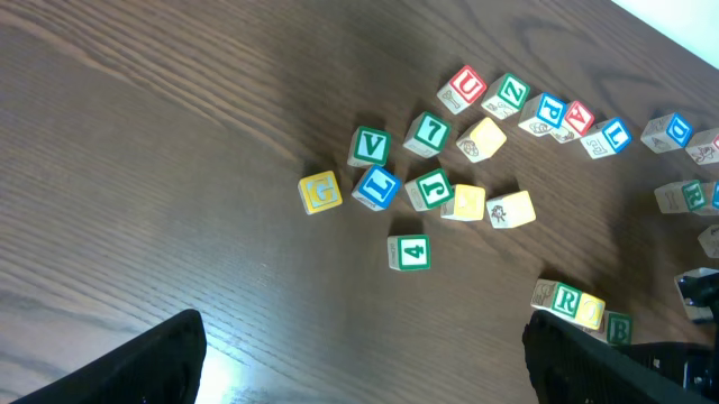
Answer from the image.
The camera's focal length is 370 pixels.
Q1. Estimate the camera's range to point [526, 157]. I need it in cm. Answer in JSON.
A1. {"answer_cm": 39.5}

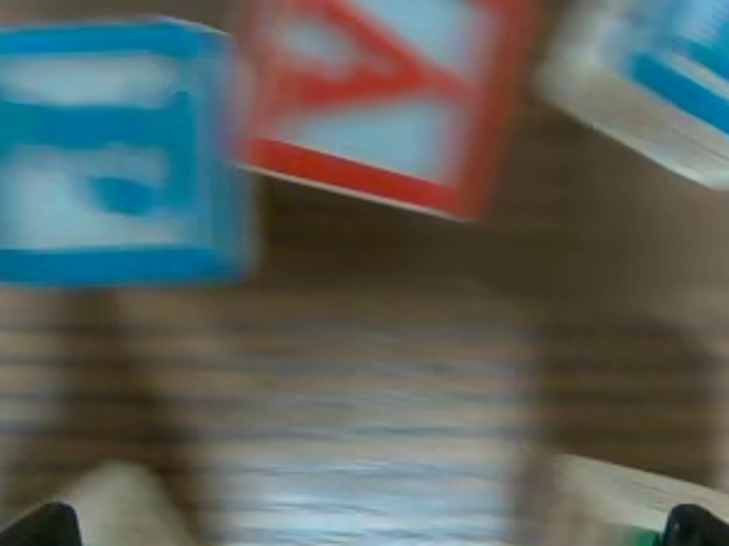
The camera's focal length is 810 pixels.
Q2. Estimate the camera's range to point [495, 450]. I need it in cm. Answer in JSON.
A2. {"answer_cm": 13.2}

